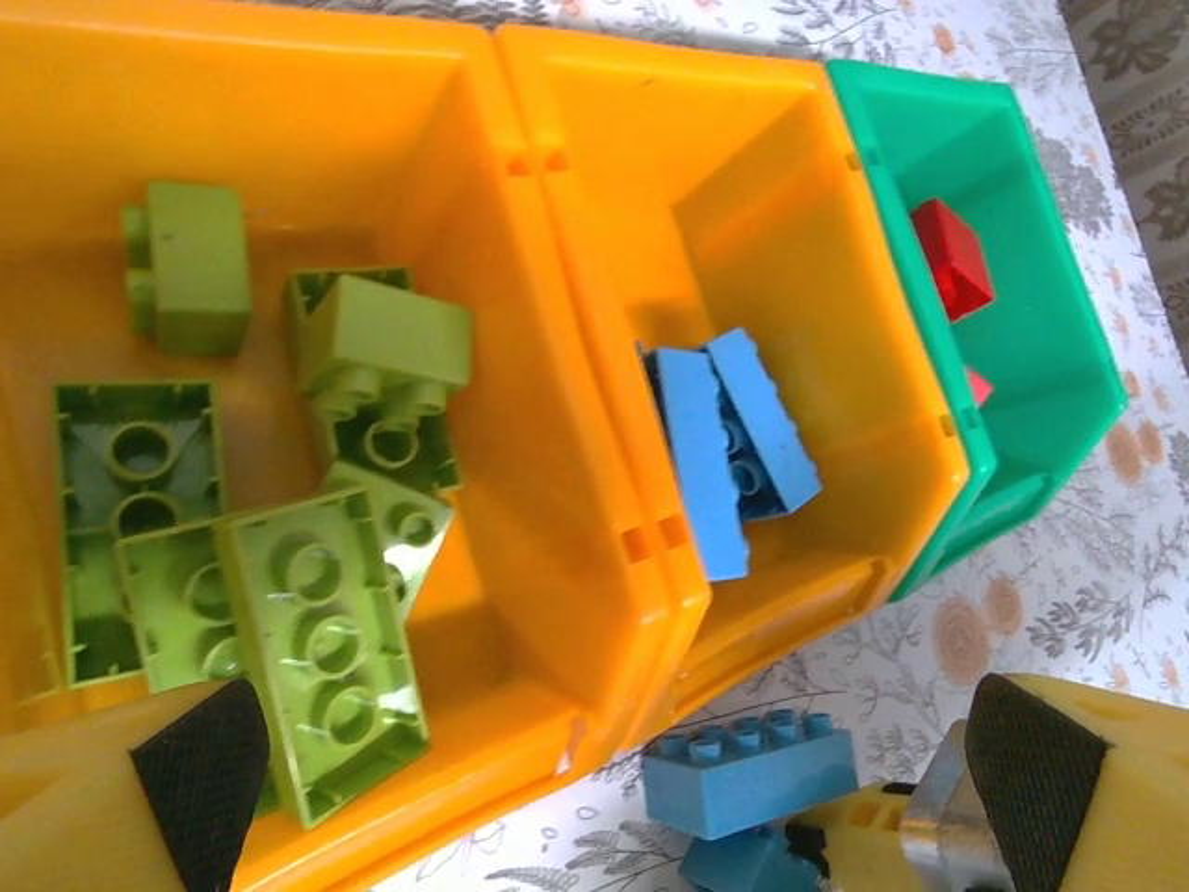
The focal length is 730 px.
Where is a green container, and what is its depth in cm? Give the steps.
Position in the image: (935, 138)
Edge pixels: (958, 80), (1012, 527)
Apparent span = sqrt((1012 - 958)^2 + (527 - 80)^2) = 450 px
True span: about 18.1 cm
Distance from the camera = focal length * true span / apparent span = 730 * 18.1 / 450 = 29.4 cm
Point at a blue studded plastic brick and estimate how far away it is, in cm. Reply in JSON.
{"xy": [719, 781], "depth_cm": 20.8}
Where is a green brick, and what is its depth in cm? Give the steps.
Position in the image: (327, 660)
Edge pixels: (289, 505), (361, 794)
Apparent span = sqrt((361 - 289)^2 + (794 - 505)^2) = 298 px
True span: about 6.3 cm
Distance from the camera = focal length * true span / apparent span = 730 * 6.3 / 298 = 15.4 cm
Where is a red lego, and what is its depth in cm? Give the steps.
Position in the image: (952, 246)
Edge pixels: (933, 199), (975, 310)
Apparent span = sqrt((975 - 933)^2 + (310 - 199)^2) = 119 px
True span: about 4.8 cm
Distance from the camera = focal length * true span / apparent span = 730 * 4.8 / 119 = 29.4 cm
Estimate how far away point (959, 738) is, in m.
0.158
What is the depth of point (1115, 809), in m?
0.068
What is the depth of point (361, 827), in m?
0.147
